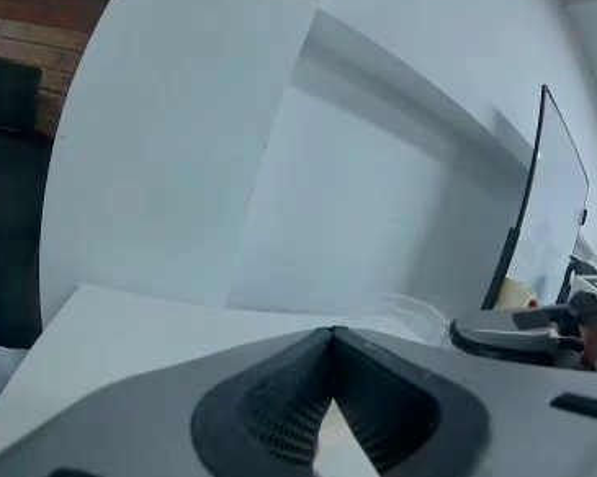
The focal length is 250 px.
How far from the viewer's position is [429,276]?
99.0 cm

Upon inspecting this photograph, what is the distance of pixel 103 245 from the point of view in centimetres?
42.1

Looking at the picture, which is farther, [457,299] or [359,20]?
[457,299]

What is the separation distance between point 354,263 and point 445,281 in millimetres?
553

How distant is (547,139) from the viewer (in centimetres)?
60.4

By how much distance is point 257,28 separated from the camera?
38.5 centimetres

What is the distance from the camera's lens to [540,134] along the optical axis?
0.577 m

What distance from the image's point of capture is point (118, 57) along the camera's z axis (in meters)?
0.331

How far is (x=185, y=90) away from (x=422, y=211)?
86.1 cm

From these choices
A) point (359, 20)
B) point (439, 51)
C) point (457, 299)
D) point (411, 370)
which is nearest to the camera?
point (411, 370)

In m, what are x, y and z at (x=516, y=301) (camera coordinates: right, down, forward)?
(0.695, 0.224, 0.621)

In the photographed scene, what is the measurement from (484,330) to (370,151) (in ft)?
2.253

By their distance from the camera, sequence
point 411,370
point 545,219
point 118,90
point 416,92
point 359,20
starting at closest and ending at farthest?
point 411,370
point 118,90
point 359,20
point 416,92
point 545,219

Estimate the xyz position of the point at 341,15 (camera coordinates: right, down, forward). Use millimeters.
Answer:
(89, -523, 438)

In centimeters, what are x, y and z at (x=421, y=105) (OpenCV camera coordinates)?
(43.1, -47.1, 73.1)

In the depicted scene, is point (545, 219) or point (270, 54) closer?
point (270, 54)

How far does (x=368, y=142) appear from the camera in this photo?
0.724m

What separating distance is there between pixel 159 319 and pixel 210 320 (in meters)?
0.095

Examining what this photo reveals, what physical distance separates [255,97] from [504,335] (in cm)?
50.8

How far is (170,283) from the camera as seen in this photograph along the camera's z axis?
1.580 feet

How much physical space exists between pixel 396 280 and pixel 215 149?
0.805 meters

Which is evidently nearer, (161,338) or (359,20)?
(161,338)

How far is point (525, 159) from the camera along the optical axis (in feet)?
2.674
